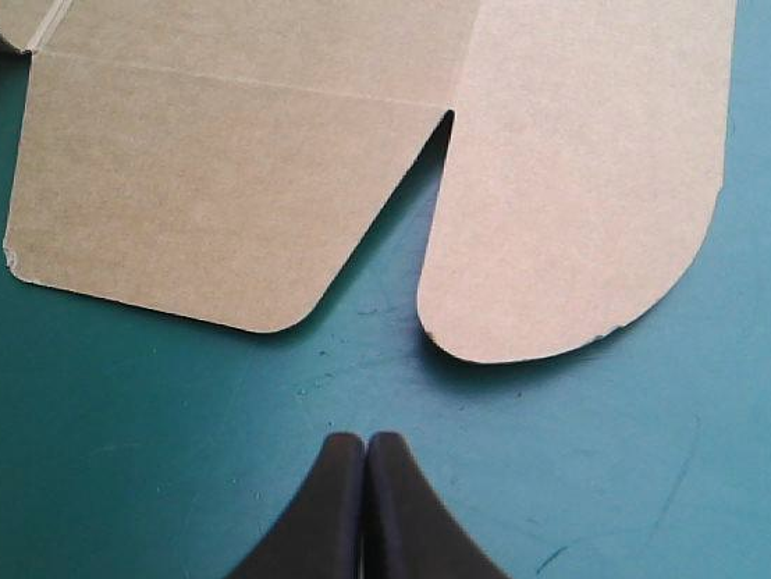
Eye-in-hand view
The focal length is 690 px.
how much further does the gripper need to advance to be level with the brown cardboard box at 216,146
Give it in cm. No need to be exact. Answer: roughly 17 cm
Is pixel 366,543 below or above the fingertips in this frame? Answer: below
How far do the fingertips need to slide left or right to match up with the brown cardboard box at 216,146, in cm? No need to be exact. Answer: left 6 cm
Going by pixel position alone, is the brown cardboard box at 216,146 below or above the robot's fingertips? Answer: above
